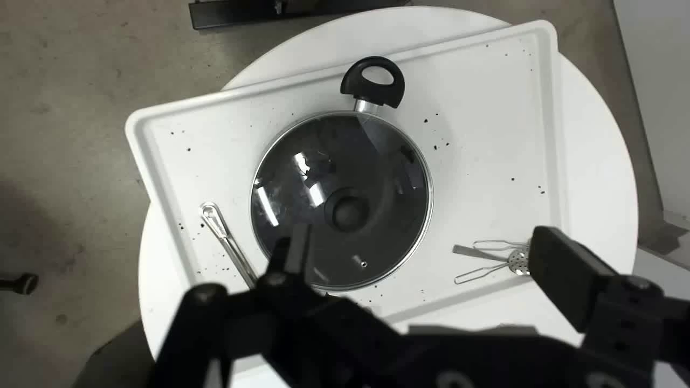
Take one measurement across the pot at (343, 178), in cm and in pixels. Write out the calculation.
Physical size ≈ 23.8 cm
Edges: (296, 124), (415, 247)
Apparent size = √((415 − 296)² + (247 − 124)²) = 171 px
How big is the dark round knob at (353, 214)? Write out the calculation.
Physical size ≈ 4.8 cm
Edges: (332, 214), (368, 214)
Apparent size = 368 − 332 = 36 px
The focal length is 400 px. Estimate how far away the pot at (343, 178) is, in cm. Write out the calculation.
Depth = focal length × physical size ÷ apparent size = 400 × 23.8 ÷ 171 = 55.7 cm
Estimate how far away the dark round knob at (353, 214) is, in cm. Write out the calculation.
Depth = focal length × physical size ÷ apparent size = 400 × 4.8 ÷ 36 = 53.3 cm
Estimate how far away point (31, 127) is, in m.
1.25
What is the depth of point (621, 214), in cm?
74.1
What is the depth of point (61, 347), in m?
1.42
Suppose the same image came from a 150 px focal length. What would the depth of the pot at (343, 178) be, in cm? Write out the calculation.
Depth = focal length × physical size ÷ apparent size = 150 × 23.8 ÷ 171 = 20.9 cm
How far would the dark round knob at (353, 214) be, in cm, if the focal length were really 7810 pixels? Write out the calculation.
Depth = focal length × physical size ÷ apparent size = 7810 × 4.8 ÷ 36 = 1041.3 cm
